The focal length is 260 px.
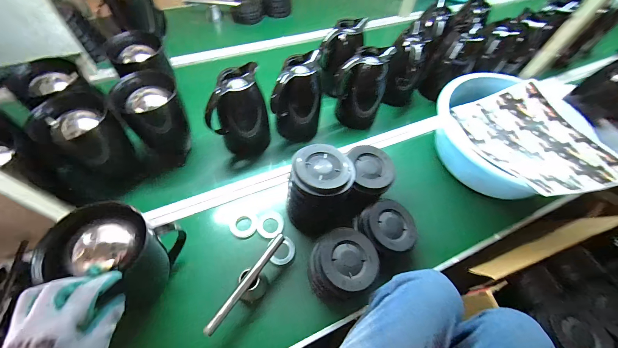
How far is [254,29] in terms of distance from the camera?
1067 mm

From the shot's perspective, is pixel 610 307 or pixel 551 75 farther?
pixel 551 75

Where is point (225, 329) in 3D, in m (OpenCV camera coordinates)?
(-0.159, 0.297, 0.495)

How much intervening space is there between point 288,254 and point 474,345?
0.352 metres

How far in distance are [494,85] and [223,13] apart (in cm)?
98.3

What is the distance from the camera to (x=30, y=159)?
0.458 m

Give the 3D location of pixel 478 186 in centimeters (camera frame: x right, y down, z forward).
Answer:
(41.9, 3.1, 64.2)

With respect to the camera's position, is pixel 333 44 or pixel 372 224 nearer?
pixel 372 224

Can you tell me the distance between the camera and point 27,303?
0.269m

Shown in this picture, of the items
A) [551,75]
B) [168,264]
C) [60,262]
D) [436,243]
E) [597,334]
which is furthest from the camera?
[551,75]

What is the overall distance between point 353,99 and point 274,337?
0.601m

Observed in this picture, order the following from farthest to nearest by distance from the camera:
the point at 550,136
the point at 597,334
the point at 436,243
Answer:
the point at 436,243 → the point at 550,136 → the point at 597,334

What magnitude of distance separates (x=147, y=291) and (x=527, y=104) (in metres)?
1.012

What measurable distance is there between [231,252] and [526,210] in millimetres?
687

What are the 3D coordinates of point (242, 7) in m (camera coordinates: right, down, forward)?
(-0.261, -0.655, 1.023)

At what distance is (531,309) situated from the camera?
26.38 inches

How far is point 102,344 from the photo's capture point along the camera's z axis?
28.8 cm

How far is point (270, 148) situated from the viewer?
0.730 meters

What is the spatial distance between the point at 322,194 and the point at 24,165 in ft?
1.721

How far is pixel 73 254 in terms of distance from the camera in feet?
1.152

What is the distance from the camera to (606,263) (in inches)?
23.57

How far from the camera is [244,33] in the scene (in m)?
1.070

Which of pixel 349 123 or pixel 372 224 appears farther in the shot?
pixel 349 123
